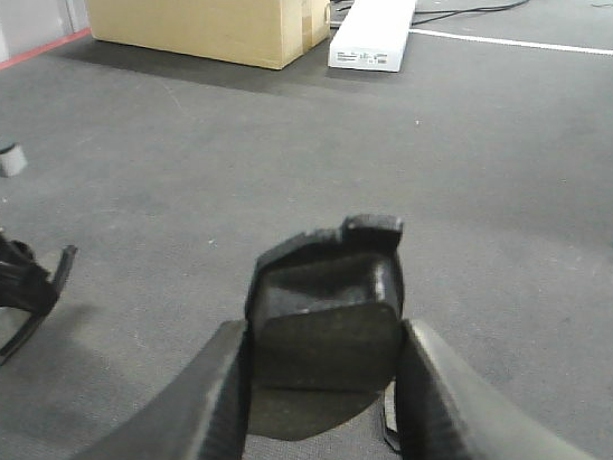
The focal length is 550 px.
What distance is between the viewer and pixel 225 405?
94 mm

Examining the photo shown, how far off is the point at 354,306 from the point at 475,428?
0.036 m

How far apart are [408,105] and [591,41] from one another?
1.901ft

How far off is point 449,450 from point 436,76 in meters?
1.060

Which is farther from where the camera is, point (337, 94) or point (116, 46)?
point (116, 46)

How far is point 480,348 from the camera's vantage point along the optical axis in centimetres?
49.6

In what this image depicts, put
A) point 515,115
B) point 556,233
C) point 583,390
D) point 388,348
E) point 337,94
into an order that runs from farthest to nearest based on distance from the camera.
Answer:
point 337,94 > point 515,115 > point 556,233 > point 583,390 > point 388,348

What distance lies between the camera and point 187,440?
0.075m

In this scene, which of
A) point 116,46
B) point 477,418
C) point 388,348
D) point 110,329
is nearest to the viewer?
point 477,418

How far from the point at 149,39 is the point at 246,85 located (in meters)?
0.291

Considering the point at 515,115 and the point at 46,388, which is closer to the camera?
the point at 46,388

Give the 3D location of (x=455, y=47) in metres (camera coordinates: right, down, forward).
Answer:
(0.327, -0.400, 1.201)

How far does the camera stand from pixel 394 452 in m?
0.416

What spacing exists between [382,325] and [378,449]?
1.127 ft

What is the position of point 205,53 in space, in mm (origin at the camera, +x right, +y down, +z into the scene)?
(-205, -359, 1129)

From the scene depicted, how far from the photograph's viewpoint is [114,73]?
3.539ft

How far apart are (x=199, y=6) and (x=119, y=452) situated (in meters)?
1.117

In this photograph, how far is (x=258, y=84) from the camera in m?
1.030

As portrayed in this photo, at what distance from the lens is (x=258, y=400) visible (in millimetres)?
127

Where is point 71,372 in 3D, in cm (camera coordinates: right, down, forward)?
(-20.0, 12.1, 48.3)

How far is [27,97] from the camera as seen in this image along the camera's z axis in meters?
0.977

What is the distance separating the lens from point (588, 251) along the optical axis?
611 mm

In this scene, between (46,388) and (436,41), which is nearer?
(46,388)
